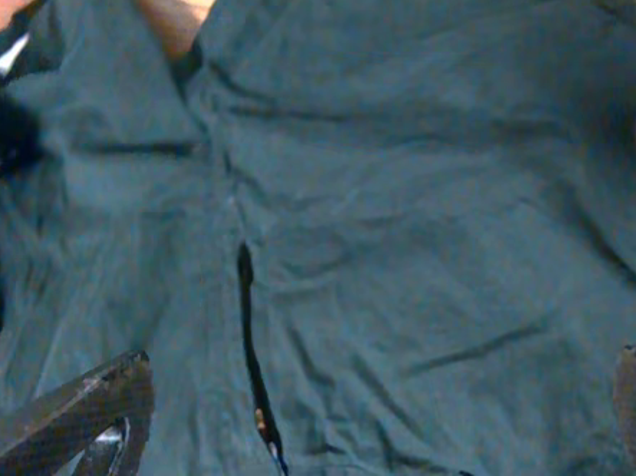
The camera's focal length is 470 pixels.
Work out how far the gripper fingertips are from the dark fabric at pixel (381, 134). Close to 0.217 m.
